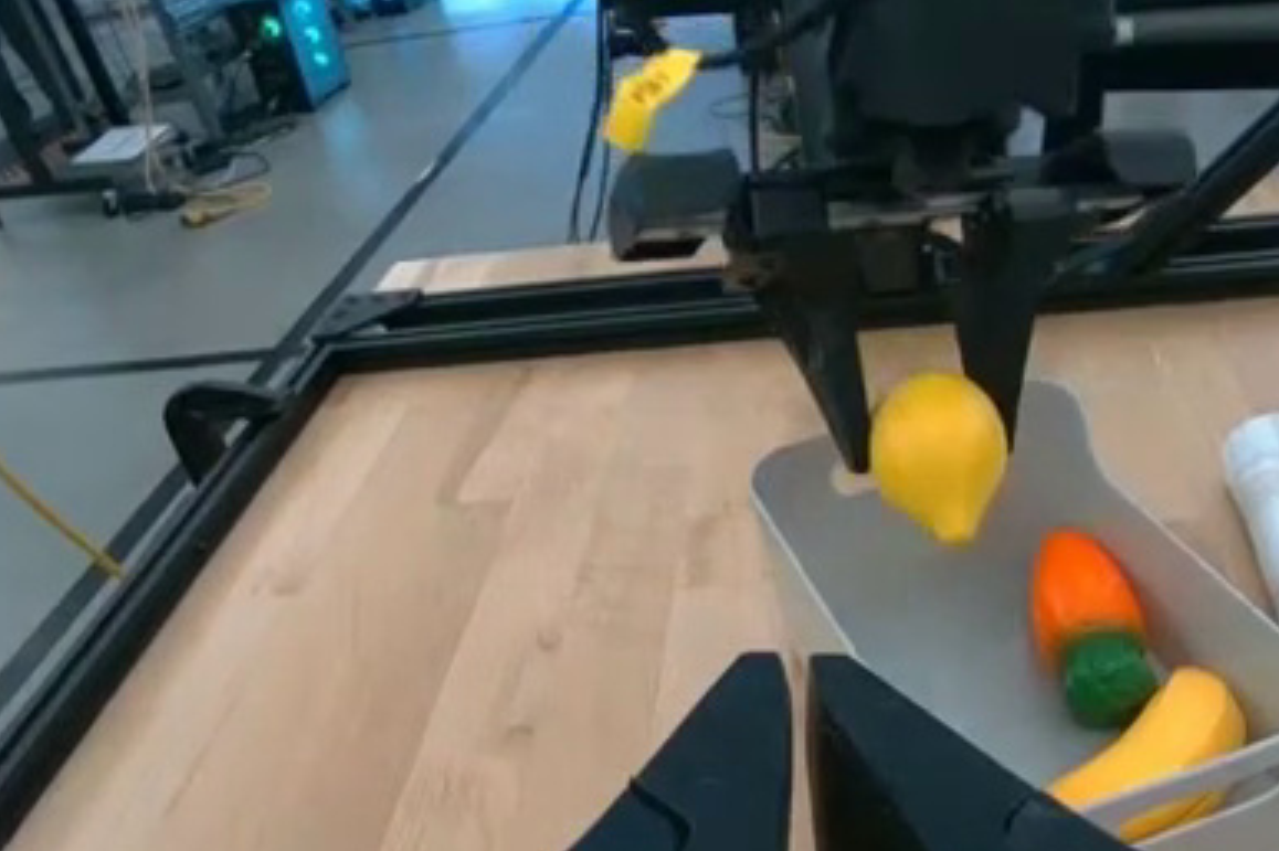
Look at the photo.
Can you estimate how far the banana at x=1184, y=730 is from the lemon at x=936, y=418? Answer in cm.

13.0 centimetres

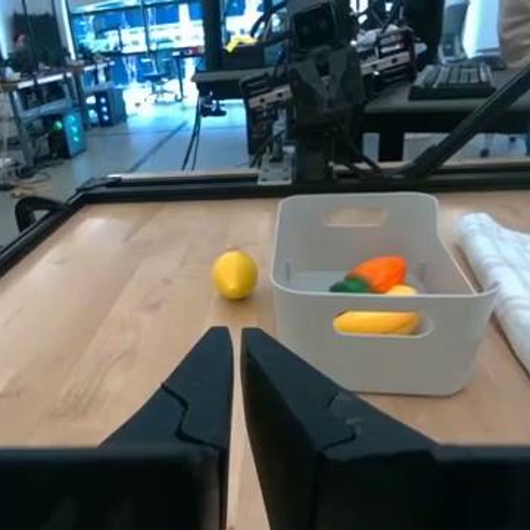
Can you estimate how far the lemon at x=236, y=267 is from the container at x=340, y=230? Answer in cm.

11.3 centimetres

